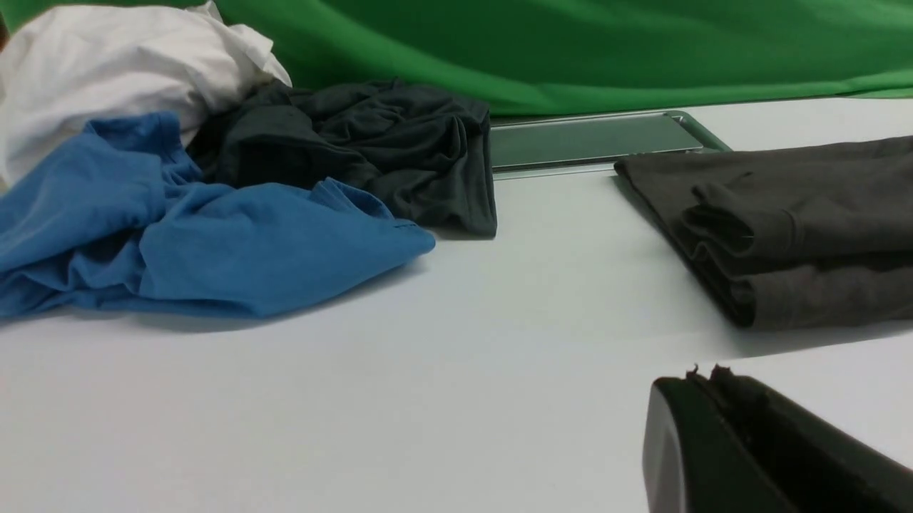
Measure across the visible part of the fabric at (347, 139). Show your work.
Physical size ≈ 21.9 cm
Opposite edges: (224, 114), (490, 169)
Size in pixels = √((490 − 224)² + (169 − 114)²) = 272 px
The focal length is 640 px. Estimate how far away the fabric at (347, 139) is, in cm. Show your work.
Distance from the camera = focal length × physical size / size in pixels = 640 × 21.9 / 272 = 51.5 cm
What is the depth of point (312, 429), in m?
0.315
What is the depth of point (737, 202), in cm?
38.2
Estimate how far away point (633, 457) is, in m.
0.293
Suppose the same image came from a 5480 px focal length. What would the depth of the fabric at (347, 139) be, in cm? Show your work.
Distance from the camera = focal length × physical size / size in pixels = 5480 × 21.9 / 272 = 441.2 cm
